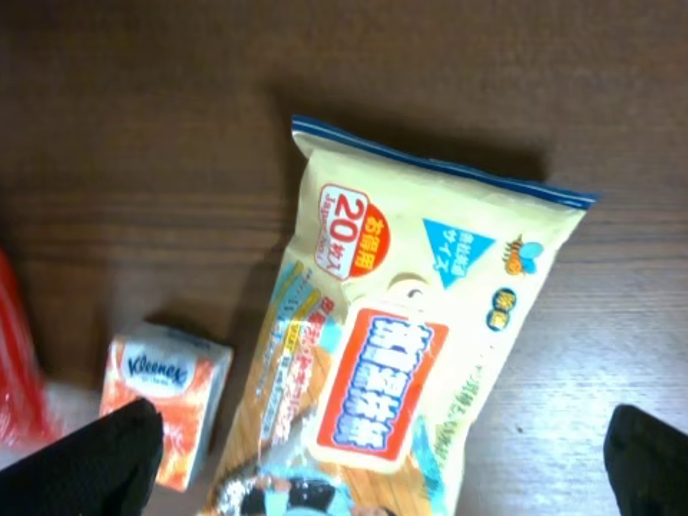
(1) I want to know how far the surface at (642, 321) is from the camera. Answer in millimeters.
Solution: 240
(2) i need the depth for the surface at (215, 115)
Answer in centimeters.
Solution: 22.7
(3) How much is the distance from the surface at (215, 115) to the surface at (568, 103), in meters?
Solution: 0.171
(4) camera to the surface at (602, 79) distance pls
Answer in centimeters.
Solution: 21.5
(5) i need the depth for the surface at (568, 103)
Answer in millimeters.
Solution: 218
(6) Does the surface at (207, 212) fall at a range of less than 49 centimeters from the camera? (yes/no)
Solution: yes
